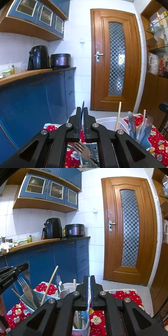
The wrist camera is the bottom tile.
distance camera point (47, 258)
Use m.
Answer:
0.699 meters
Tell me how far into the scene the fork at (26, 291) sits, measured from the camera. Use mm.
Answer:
171 millimeters
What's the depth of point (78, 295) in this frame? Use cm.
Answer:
7.1 centimeters
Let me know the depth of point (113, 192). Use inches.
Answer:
37.9 inches
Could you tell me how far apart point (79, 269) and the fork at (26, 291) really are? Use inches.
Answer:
41.7 inches
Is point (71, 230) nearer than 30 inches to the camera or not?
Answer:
No
